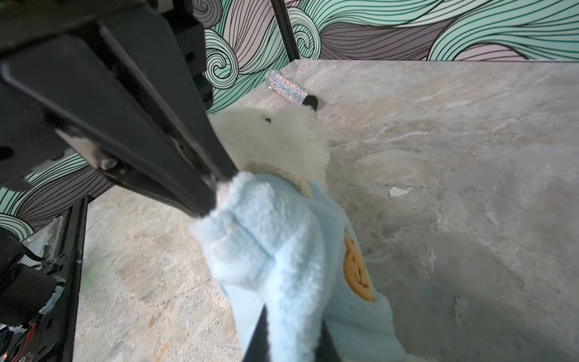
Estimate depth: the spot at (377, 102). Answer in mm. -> 400 millimeters
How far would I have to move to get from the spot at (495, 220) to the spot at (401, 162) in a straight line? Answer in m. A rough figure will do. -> 0.11 meters
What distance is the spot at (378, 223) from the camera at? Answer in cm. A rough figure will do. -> 25 centimeters
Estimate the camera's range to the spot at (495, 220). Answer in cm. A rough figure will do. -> 21 centimeters
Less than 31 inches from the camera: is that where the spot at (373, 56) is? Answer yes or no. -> Yes
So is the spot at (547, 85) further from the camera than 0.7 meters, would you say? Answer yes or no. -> No
